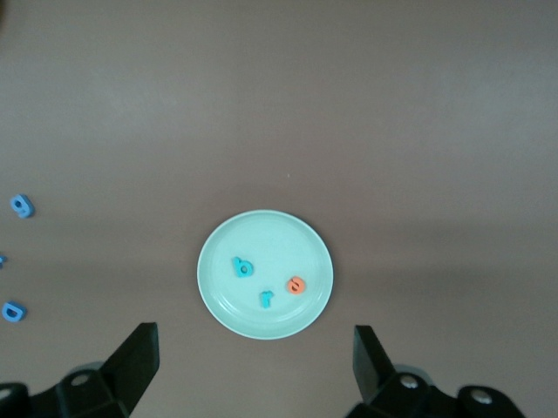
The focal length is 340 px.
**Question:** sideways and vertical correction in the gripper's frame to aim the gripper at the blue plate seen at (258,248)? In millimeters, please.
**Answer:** left by 20, down by 37

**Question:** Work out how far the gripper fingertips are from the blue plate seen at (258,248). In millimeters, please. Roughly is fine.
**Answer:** 343

